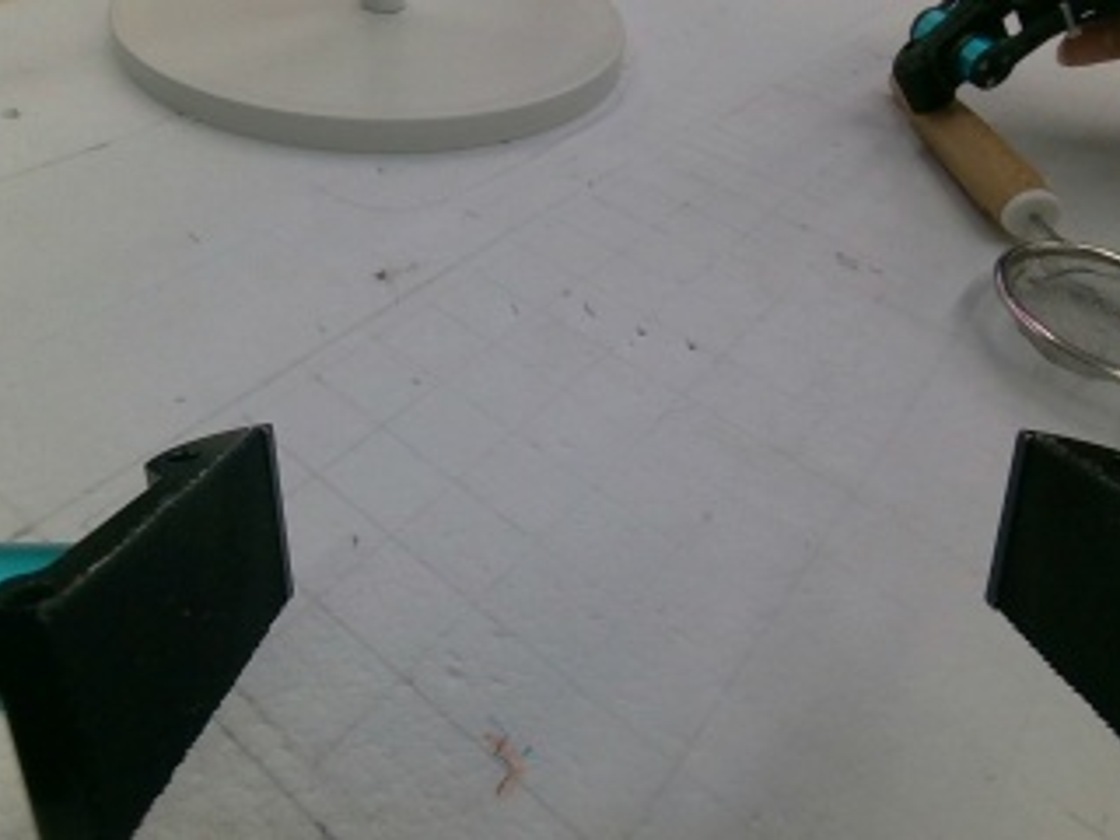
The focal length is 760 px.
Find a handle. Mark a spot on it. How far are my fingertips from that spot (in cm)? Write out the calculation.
Where the fingertips would meet: at (628, 470), depth ≈ 11.4 cm
Handle: at (992, 173), depth ≈ 27.3 cm
Ahead = object depth - fingertip depth = 27.3 - 11.4 = 15.9 cm
Right of the fingertips ≈ 14.5 cm
Down from the fingertips ≈ -9.7 cm
Distance = √(ahead² + right² + down²) = √(15.9² + 14.5² + (-9.7)²) = 23.6 cm
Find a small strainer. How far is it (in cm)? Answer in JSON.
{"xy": [1118, 320], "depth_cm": 24.6}
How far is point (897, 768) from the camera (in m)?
0.14
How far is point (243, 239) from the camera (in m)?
0.22
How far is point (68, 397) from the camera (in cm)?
17.5
